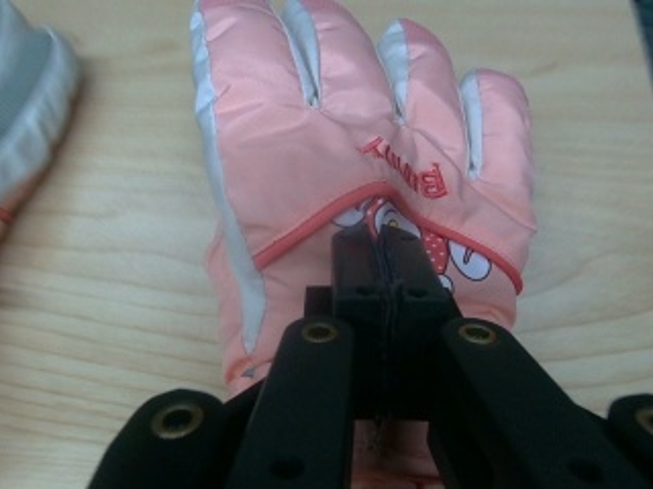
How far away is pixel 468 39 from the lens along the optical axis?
0.700 ft

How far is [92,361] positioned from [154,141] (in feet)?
0.310

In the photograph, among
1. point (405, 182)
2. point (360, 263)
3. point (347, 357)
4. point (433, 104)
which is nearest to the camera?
point (347, 357)

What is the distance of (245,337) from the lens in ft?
0.328

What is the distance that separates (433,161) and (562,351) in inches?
3.33

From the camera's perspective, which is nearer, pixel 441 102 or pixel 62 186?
pixel 441 102

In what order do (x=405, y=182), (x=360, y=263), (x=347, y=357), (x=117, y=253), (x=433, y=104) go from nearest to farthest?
(x=347, y=357) < (x=360, y=263) < (x=405, y=182) < (x=433, y=104) < (x=117, y=253)

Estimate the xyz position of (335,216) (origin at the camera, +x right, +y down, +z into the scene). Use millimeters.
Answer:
(2, -7, 107)

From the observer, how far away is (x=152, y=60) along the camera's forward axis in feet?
0.700

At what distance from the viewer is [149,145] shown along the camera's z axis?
19.2 cm

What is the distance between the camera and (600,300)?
160 millimetres

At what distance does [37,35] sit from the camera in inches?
7.42

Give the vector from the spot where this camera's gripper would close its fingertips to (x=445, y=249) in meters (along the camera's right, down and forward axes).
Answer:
(0.022, -0.005, 0.002)

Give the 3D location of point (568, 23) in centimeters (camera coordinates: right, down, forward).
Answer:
(11.9, -10.9, 21.7)

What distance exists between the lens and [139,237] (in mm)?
174

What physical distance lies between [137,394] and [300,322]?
0.103m

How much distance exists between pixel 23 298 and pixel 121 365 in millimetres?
48

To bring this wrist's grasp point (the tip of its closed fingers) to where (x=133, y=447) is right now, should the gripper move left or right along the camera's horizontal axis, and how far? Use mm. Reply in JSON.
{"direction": "left", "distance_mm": 32}

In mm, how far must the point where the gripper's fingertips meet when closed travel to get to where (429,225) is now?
22

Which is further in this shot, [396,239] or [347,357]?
[396,239]

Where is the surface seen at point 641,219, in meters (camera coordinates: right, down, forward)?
(0.124, -0.010, 0.173)

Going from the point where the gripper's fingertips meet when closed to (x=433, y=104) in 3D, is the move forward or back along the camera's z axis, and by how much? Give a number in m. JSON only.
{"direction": "forward", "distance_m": 0.027}

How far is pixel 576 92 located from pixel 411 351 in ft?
0.587

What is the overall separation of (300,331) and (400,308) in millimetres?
18

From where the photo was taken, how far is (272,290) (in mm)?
103

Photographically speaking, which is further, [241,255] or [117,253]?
[117,253]

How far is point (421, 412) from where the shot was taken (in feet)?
0.261
